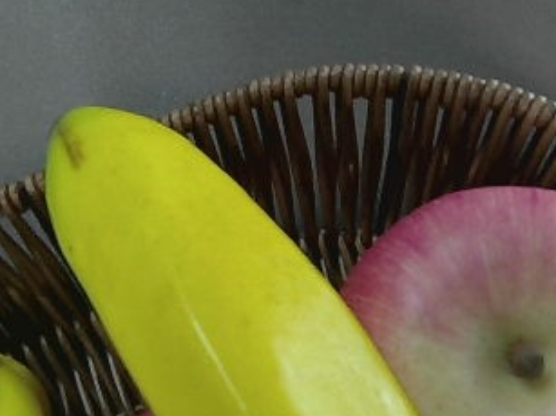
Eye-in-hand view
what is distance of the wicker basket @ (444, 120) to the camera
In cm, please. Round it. 22 cm.
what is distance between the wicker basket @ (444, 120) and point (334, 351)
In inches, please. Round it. 4 in.
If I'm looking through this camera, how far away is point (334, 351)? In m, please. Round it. 0.16 m.
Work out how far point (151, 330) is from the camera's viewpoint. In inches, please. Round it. 6 in.
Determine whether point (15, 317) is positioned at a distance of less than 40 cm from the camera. Yes.
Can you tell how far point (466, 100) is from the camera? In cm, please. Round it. 22 cm.
